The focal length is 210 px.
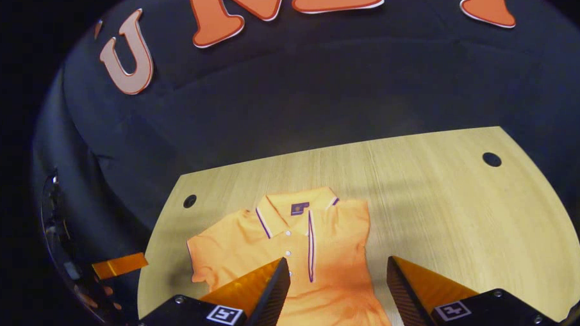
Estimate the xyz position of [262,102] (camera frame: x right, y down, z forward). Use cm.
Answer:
(-6.6, -15.1, 44.0)

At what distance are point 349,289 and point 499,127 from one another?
0.64 m

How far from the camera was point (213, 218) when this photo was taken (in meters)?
0.46

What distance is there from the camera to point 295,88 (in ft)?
1.32

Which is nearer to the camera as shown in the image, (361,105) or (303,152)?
(361,105)

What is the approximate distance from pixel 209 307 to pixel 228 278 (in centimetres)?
31.1

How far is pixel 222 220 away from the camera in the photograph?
0.44m

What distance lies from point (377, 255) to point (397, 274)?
0.20m

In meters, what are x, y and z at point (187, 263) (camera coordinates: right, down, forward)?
(-0.247, 0.244, 0.370)

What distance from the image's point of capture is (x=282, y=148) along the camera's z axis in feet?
1.81

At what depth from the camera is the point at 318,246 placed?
0.31 m

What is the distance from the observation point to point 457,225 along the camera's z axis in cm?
24.6

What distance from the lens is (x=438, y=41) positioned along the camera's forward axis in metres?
0.24

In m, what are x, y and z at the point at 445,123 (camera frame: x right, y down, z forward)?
(0.389, -0.125, 0.407)

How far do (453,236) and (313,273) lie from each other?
243 mm

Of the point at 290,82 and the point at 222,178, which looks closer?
the point at 290,82

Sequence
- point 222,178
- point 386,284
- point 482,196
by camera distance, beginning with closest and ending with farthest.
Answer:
point 386,284
point 482,196
point 222,178

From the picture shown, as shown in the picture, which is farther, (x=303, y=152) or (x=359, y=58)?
(x=303, y=152)

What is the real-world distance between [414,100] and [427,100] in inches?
1.23

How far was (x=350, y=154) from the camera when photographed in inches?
18.95

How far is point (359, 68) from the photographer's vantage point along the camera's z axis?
340mm

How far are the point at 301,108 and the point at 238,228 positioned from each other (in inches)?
12.74

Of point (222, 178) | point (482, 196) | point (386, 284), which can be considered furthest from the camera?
point (222, 178)
